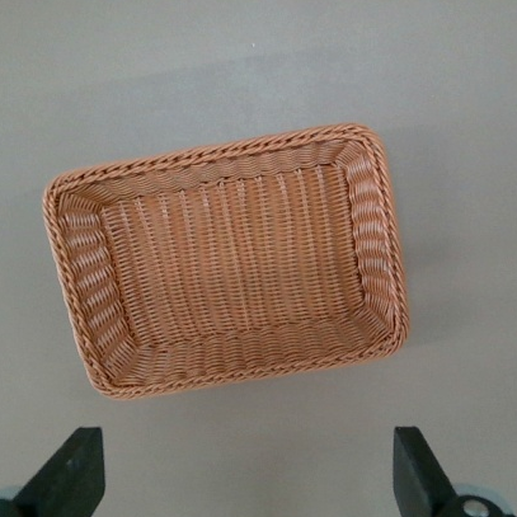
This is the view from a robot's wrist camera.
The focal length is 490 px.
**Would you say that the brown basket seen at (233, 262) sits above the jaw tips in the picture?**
yes

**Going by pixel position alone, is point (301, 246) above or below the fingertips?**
above

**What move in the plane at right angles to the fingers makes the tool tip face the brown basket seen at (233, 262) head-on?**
44 mm to the left; 16 mm up

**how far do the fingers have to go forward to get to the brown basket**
393 mm

